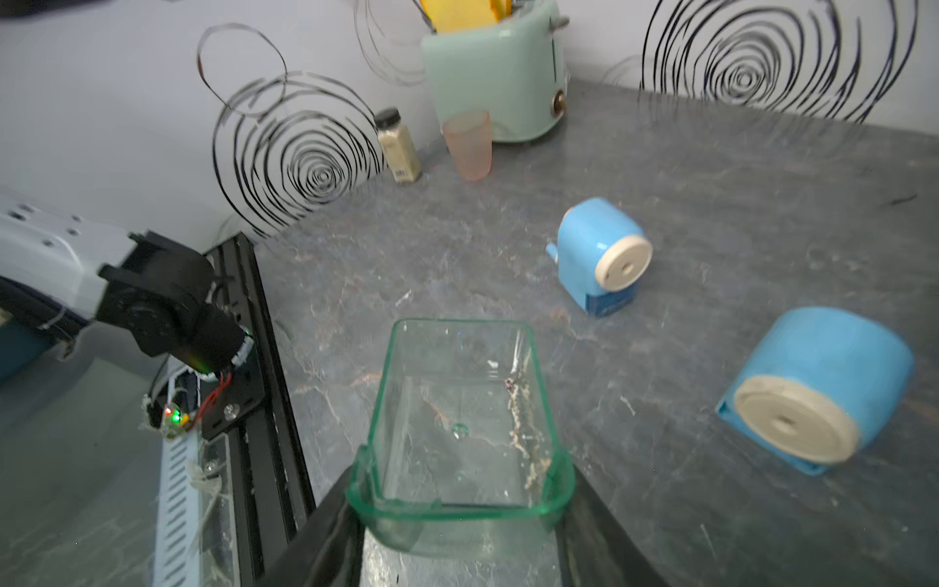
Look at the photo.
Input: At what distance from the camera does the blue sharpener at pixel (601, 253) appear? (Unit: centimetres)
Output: 27
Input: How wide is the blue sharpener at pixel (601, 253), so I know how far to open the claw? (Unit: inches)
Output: 3
